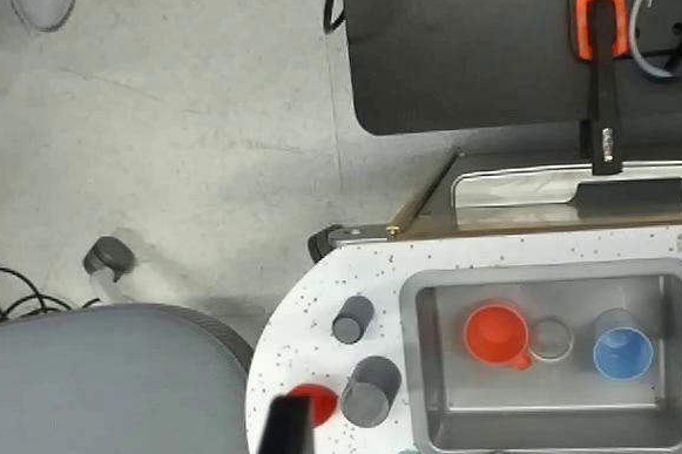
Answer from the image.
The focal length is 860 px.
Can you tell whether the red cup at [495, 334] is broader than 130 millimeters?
Nope

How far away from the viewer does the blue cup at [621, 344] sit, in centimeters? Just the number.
77.3

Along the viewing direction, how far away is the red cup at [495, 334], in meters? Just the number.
0.823

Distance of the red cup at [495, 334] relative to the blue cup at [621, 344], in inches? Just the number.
4.7

